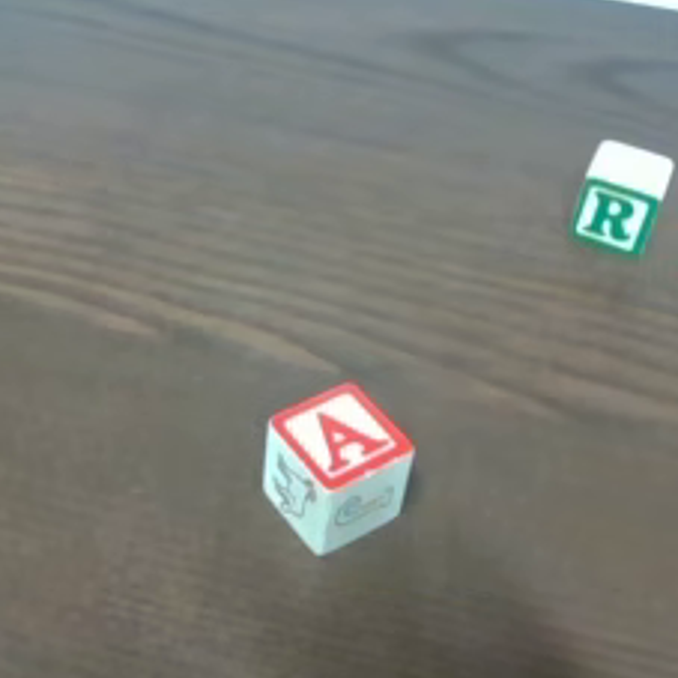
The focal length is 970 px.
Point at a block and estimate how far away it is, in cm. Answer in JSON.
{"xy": [341, 449], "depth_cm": 26.2}
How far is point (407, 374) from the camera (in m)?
0.328
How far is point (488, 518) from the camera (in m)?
0.287
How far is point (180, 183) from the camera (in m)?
0.397
